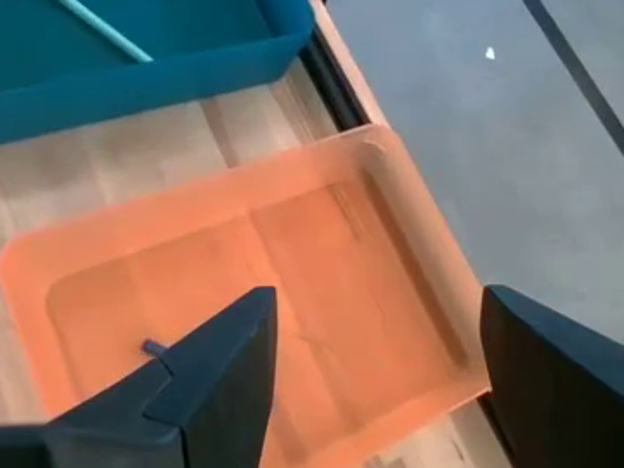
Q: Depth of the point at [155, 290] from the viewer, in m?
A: 0.378 metres
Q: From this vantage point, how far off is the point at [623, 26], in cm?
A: 196.0 centimetres
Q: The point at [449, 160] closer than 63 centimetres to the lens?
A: no
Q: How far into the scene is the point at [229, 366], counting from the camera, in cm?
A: 7.4 centimetres
